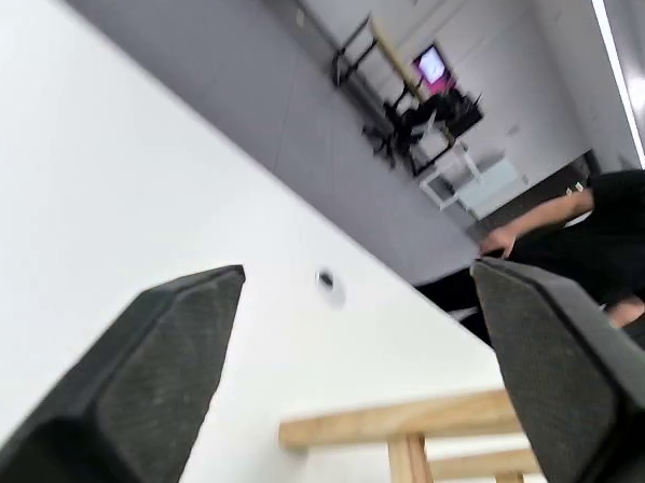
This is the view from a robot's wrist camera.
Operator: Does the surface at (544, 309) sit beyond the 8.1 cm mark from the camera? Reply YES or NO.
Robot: NO
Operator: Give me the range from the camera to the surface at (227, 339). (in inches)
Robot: 3.6 in
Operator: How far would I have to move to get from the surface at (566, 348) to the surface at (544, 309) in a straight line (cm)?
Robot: 0.9 cm
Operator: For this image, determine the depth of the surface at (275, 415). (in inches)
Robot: 12.1 in
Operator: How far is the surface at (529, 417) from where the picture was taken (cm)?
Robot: 6.8 cm
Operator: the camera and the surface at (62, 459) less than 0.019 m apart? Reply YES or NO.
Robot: NO
